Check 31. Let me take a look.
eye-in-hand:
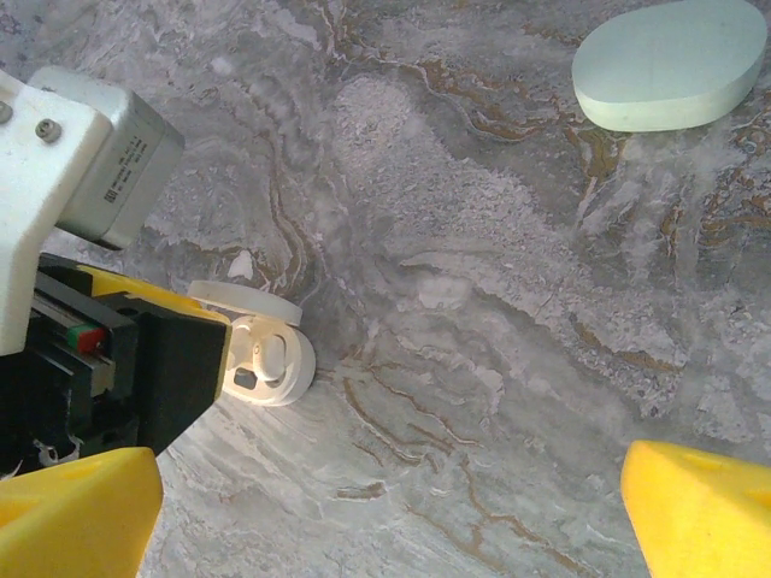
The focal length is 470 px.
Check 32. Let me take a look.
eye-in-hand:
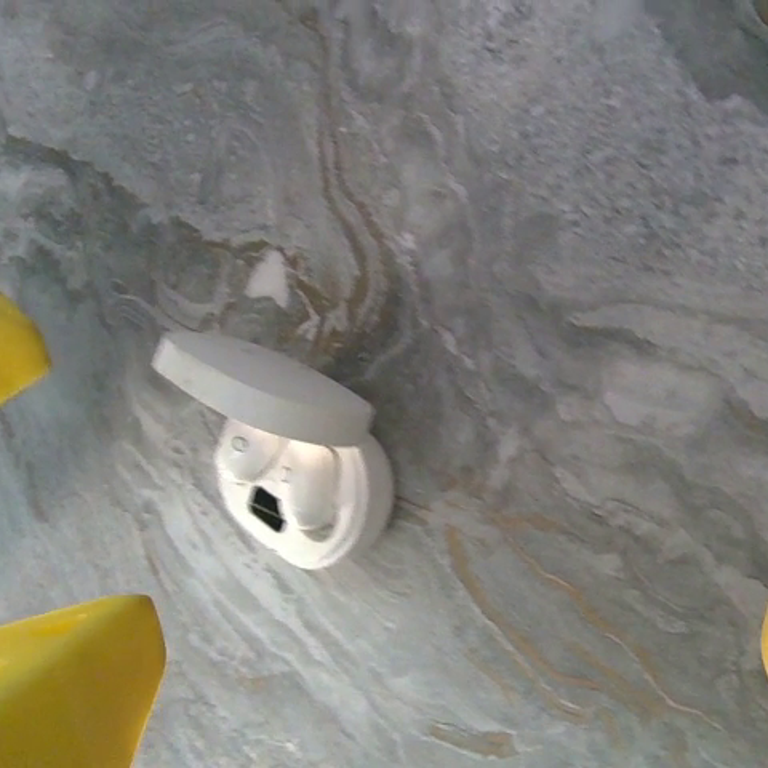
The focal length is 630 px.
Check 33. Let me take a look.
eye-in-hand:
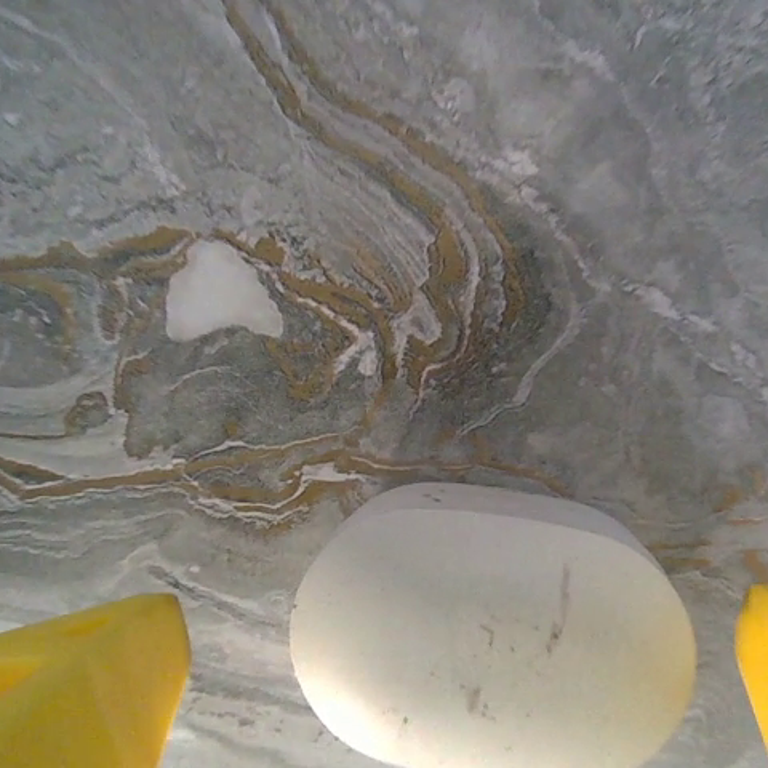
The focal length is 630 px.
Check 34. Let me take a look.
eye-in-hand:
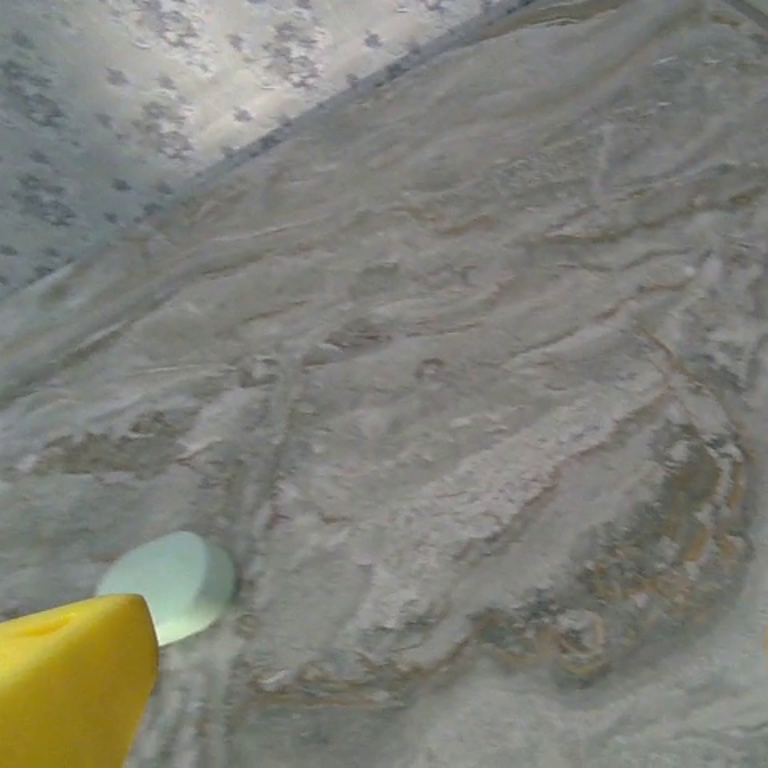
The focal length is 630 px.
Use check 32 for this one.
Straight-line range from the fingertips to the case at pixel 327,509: 7 centimetres.
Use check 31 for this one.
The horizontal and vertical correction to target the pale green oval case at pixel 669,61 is 10 centimetres to the right and 7 centimetres up.
